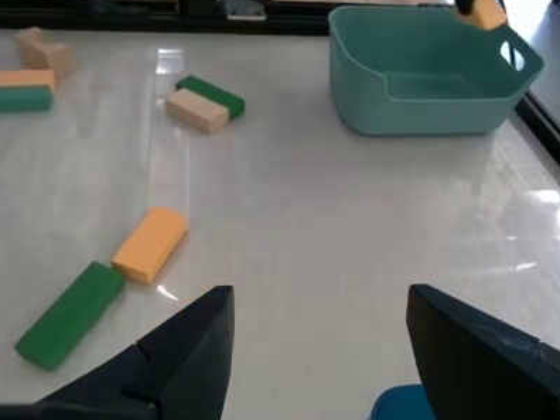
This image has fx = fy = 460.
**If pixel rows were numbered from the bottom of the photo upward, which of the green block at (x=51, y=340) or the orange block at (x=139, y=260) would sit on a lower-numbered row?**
the green block

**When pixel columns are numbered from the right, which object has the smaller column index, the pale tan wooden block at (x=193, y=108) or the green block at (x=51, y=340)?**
the pale tan wooden block

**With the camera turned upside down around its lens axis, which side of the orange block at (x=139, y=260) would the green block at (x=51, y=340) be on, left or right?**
right

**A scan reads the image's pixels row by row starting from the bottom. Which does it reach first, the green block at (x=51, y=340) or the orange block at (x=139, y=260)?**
the green block

